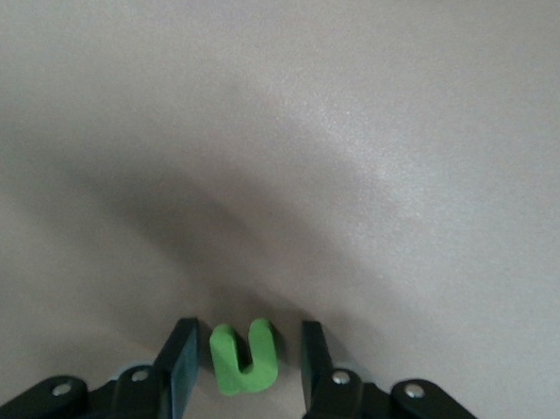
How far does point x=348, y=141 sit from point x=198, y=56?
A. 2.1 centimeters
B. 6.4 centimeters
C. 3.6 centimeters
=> B
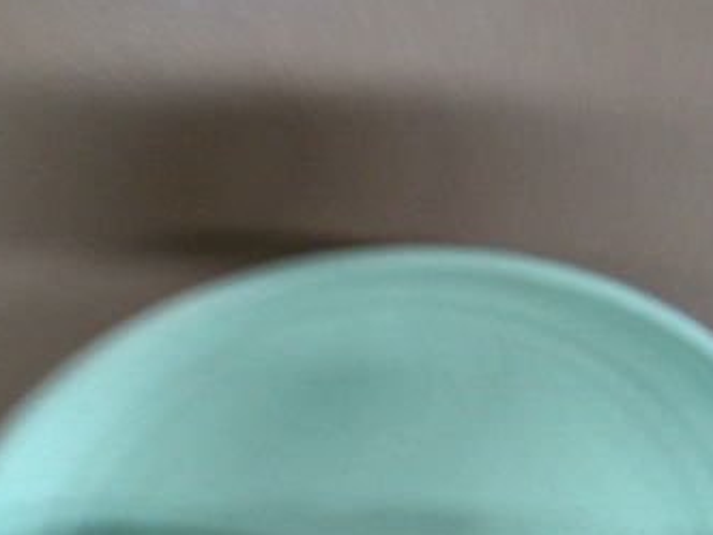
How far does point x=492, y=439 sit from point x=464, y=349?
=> 2.3 centimeters
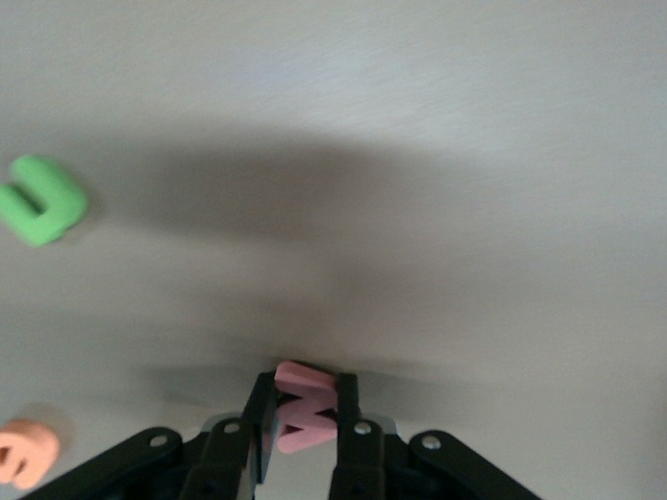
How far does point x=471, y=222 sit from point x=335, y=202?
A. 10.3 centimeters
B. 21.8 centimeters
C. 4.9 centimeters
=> C
